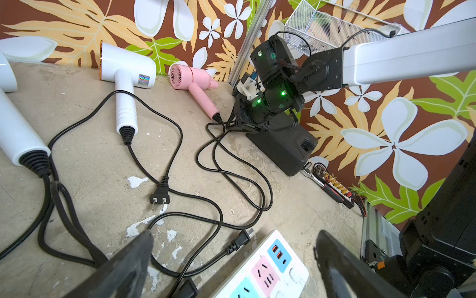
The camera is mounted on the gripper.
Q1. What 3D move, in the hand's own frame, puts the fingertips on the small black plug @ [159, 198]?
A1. 11.4 cm left, 8.8 cm down, 12.7 cm forward

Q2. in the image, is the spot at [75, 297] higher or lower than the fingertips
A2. lower

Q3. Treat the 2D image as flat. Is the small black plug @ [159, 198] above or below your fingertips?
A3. above

